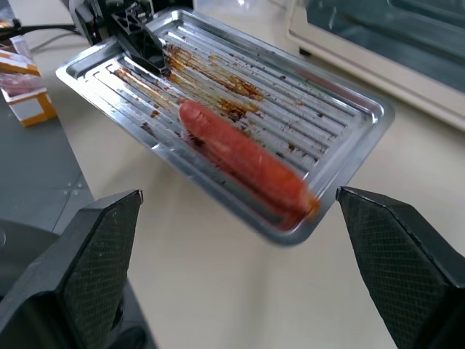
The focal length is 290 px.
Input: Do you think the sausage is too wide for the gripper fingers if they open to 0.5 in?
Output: yes
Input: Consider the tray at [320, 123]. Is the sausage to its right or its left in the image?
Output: left
